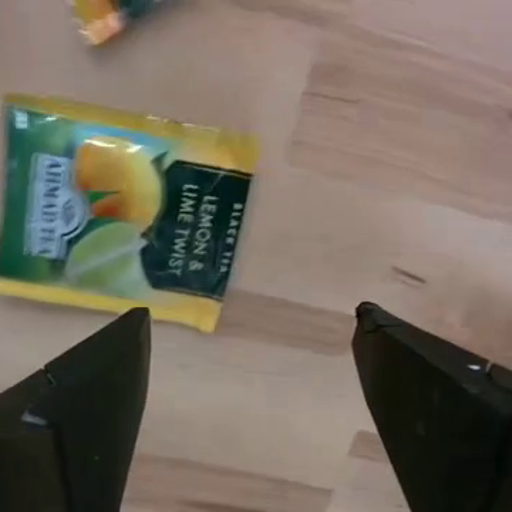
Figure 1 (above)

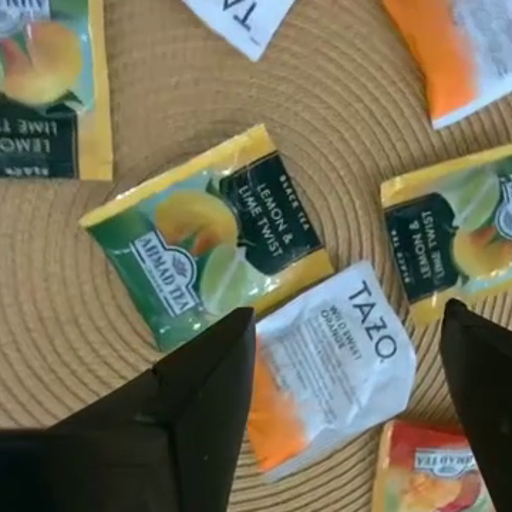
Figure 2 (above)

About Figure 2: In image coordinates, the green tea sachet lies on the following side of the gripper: right.
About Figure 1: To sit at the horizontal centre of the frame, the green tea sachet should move right.
